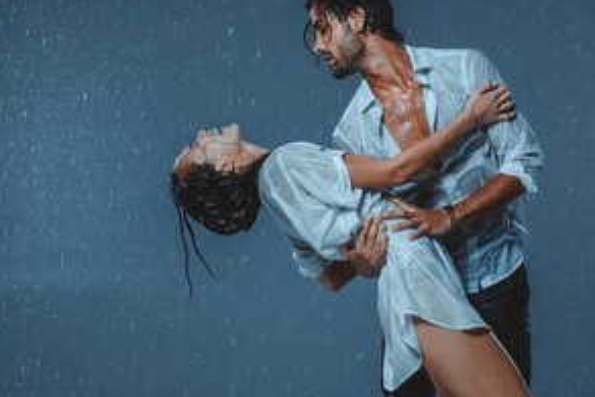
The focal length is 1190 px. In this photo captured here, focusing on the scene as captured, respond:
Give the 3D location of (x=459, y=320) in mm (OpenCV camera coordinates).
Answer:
(319, 241, 2332)

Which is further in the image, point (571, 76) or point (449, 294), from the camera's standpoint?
point (571, 76)

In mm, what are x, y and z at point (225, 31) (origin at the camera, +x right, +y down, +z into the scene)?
(-340, -794, 5788)

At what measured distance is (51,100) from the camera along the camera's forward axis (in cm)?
577

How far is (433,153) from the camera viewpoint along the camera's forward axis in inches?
92.9

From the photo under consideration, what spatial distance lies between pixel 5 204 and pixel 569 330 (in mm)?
2759

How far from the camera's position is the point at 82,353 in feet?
18.7

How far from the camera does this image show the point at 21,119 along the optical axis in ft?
18.9

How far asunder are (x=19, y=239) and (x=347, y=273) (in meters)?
3.46

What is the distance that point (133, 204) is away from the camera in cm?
587

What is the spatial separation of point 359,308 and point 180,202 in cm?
329

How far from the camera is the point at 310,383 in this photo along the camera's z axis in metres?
5.60

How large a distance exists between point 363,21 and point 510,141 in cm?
40

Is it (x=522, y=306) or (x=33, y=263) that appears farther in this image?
(x=33, y=263)

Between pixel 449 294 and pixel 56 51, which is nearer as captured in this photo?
pixel 449 294

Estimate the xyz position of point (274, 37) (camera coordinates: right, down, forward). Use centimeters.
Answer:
(-11, -77, 578)

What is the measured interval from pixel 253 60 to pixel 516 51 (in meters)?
1.26

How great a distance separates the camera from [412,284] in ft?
7.80

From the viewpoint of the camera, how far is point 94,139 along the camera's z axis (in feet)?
19.1

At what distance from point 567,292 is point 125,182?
7.23 ft

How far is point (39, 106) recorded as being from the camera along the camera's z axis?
576 centimetres
